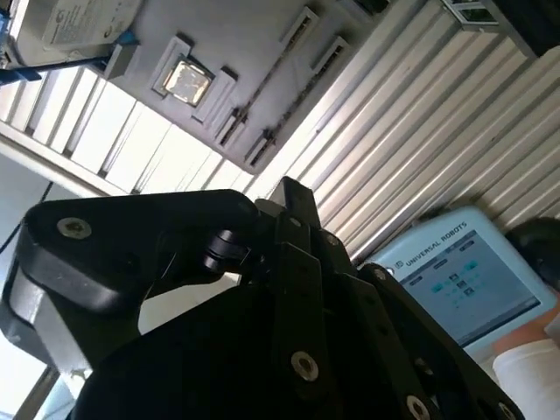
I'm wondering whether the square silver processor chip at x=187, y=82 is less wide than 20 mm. No
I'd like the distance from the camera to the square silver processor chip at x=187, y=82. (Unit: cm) 31.7
